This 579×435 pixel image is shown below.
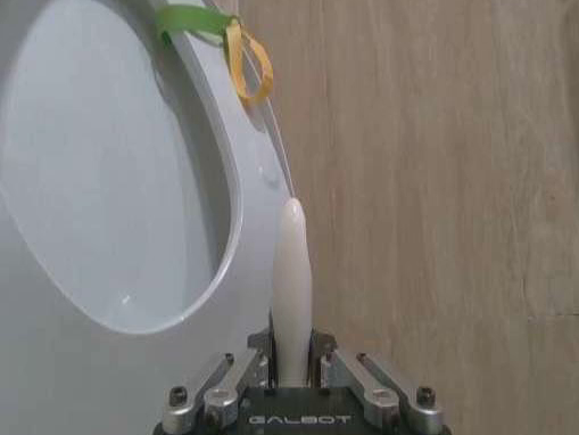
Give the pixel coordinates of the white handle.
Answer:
(291,282)

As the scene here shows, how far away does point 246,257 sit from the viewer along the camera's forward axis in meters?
0.339

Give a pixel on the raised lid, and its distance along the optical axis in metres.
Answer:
(79, 202), 0.303 metres

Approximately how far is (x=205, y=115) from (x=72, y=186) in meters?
0.145

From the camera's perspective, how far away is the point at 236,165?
36.2 centimetres

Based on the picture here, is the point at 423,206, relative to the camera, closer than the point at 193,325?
No

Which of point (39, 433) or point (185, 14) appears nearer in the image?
point (39, 433)

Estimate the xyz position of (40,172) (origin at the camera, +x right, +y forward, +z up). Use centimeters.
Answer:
(-19.7, 28.5, 2.7)

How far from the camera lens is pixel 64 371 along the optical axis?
8.73 inches

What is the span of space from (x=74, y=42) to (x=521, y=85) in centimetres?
58.0

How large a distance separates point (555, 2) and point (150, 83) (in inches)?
22.07

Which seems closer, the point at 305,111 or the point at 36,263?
the point at 36,263

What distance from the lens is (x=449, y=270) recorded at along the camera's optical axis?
0.577 metres

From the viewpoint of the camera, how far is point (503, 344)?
1.712 ft

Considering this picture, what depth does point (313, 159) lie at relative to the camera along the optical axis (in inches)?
30.29

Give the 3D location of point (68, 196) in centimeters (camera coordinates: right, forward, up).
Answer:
(-18.2, 29.8, 1.3)

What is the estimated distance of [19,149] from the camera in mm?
277

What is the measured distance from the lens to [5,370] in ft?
0.652

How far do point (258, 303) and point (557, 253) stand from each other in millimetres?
414
